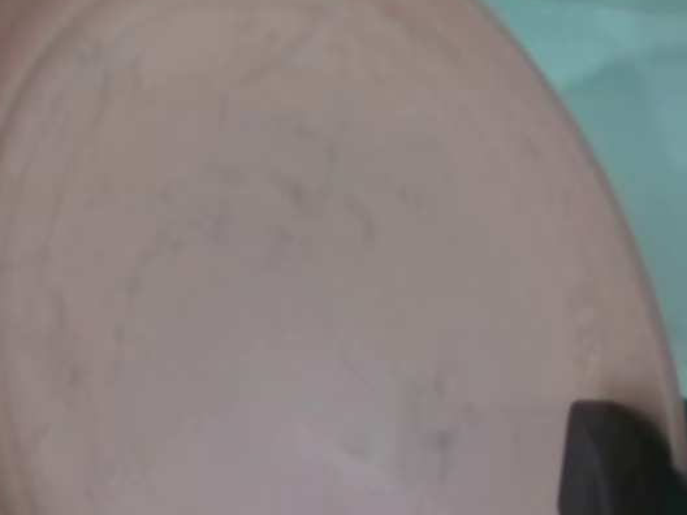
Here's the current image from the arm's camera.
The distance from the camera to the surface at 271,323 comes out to 16.2 cm.
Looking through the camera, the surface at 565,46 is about 28.7 cm away.
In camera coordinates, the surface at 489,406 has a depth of 13.9 cm.
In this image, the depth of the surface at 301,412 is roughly 16.0 cm.
